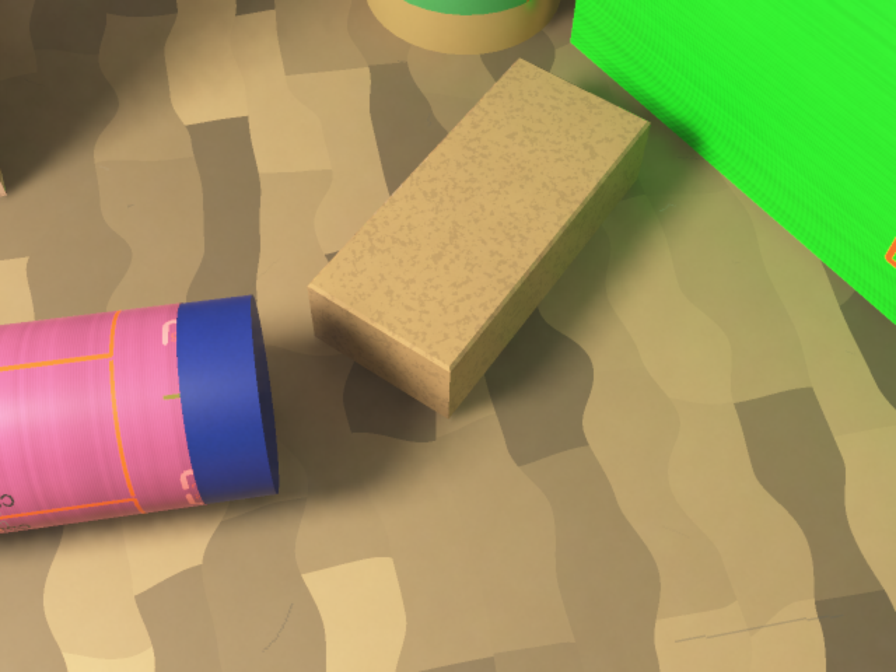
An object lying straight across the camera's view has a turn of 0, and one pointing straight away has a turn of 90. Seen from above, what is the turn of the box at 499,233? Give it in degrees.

Approximately 55°

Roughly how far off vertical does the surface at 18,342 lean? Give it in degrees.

Approximately 69°

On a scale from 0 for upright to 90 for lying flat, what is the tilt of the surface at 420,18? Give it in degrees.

Approximately 0°

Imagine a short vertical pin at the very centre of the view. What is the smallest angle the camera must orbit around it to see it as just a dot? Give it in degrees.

Approximately 32°

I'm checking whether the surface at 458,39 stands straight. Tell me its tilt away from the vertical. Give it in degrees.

Approximately 0°

